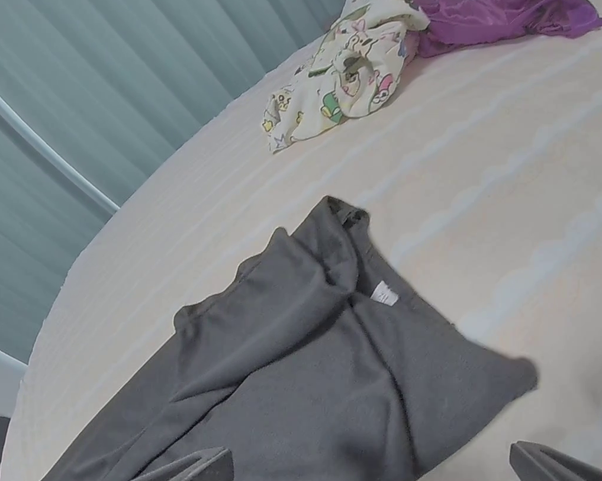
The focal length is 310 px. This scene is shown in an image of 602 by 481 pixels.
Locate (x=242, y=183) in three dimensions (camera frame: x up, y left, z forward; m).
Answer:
(0.086, 0.088, 0.467)

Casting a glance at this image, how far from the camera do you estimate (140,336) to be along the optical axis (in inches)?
14.14

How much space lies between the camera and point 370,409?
13.2 centimetres

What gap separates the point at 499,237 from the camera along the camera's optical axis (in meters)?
0.156

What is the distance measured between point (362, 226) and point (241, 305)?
111 millimetres

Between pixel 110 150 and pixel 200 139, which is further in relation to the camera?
pixel 110 150

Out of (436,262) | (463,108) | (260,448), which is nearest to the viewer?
(260,448)

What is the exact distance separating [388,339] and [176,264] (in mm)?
352

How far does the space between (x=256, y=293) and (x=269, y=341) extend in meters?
0.049

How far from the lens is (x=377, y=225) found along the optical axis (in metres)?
0.227

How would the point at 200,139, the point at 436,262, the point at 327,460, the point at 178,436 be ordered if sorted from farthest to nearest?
the point at 200,139 → the point at 178,436 → the point at 436,262 → the point at 327,460

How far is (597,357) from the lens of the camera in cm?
8.6

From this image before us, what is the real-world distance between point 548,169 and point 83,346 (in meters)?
0.720

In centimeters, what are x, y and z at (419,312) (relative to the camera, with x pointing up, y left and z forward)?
(-3.8, -6.3, 15.3)

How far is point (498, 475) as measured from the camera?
0.274ft

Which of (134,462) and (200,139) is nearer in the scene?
(134,462)

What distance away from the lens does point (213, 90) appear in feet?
4.981

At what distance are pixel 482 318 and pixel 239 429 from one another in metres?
0.150

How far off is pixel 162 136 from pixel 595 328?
1791mm

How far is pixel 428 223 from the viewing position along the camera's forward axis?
7.77 inches

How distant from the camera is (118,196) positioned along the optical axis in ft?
5.370

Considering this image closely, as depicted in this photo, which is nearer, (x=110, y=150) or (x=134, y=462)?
(x=134, y=462)

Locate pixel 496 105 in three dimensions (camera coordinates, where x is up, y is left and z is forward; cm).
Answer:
(13.5, -17.5, 24.4)
